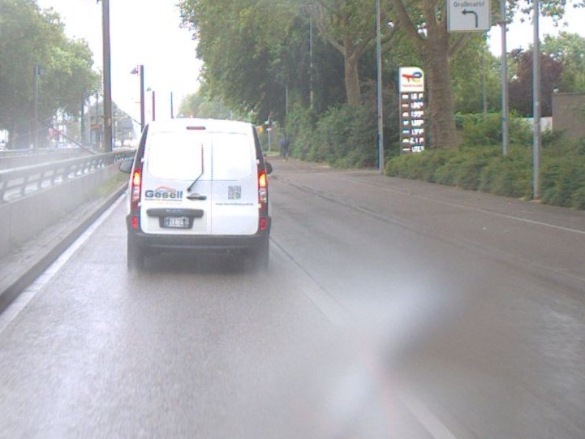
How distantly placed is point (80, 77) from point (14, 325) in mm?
4521

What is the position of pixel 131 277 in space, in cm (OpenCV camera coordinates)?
(-181, 62, 1472)

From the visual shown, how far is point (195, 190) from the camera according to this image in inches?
589

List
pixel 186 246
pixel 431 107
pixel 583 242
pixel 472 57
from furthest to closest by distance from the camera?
pixel 472 57, pixel 431 107, pixel 583 242, pixel 186 246

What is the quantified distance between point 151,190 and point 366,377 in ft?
21.5

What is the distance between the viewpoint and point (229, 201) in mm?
15010

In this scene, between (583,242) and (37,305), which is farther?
(583,242)

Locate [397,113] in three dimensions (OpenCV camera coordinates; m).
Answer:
(5.19, -5.06, 65.60)

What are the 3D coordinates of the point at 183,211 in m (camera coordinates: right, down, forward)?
(-1.24, -0.09, 14.95)

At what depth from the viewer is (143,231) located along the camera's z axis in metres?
15.0

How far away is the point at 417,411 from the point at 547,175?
22779 millimetres

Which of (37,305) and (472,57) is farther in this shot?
(472,57)

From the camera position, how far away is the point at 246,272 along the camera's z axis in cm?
1527

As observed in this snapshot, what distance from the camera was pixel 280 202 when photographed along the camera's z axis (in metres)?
15.6

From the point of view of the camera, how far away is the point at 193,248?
589 inches

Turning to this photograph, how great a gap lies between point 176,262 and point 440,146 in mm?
35578

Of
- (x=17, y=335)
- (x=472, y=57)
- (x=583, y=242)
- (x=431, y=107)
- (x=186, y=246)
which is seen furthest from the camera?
(x=472, y=57)

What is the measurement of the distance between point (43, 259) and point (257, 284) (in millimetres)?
2625

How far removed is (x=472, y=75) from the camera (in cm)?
7629

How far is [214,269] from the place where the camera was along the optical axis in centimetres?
1537

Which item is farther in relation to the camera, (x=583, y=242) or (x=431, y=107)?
(x=431, y=107)

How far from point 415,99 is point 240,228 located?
1602 inches

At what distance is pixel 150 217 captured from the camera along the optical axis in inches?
590
